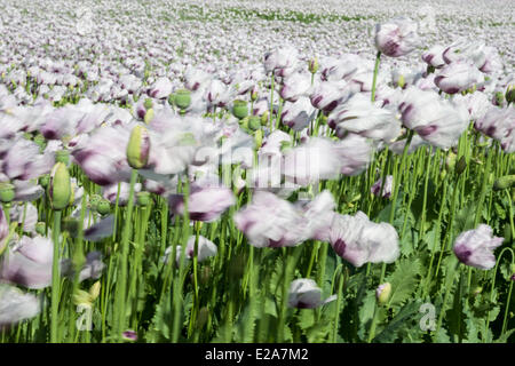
- Does the gap between the lens and the green seed pod @ x=60, y=187 exceed 20 inches?
- yes
- Checking: how far is the blurred flower @ x=363, y=239 from my camera right now? Use inches. Answer in a sentence.
- The blurred flower @ x=363, y=239 sits about 37.0 inches away.
- Distance of the green leaf @ x=397, y=323 from the lens? Use inches. Answer in a sentence.
- I'd estimate 43.7 inches.
- How far is the green leaf @ x=397, y=323 away from the blurred flower @ x=363, y=239? Use inches. Tell me briefly.
- Estimated: 8.6 inches.
- dist the serrated leaf @ x=403, y=280 to pixel x=116, y=168? Use inches. Answer in a sentence.
- It's about 22.2 inches.
- depth from camera for the serrated leaf @ x=403, y=280
Use inches. Tell me briefly.
- Around 50.0 inches.
- How long would a straight line from the green seed pod @ x=60, y=187 to pixel x=301, y=170 be? Use inches. Answer in a sentence.
- I'd say 9.3 inches.
